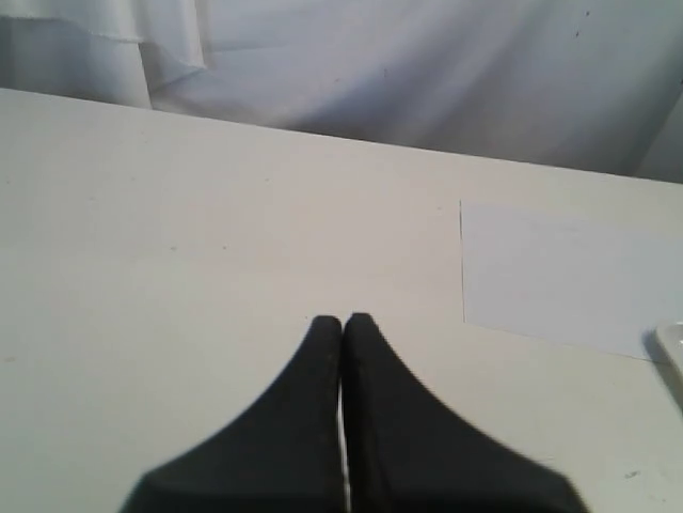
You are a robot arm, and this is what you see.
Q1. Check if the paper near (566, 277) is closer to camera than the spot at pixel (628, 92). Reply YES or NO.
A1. YES

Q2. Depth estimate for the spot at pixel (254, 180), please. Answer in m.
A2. 0.560

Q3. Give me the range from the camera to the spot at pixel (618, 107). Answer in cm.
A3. 81.4

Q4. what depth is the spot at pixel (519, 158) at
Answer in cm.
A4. 87.0

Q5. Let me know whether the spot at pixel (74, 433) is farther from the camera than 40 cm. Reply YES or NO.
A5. NO

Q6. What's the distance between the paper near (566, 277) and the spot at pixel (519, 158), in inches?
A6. 17.5

